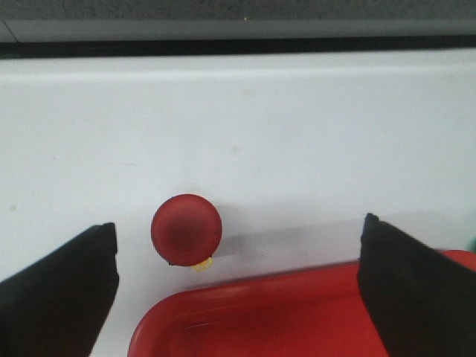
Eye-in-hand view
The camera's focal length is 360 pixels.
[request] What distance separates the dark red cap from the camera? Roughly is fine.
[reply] Around 8 inches
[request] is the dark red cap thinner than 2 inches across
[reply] Yep
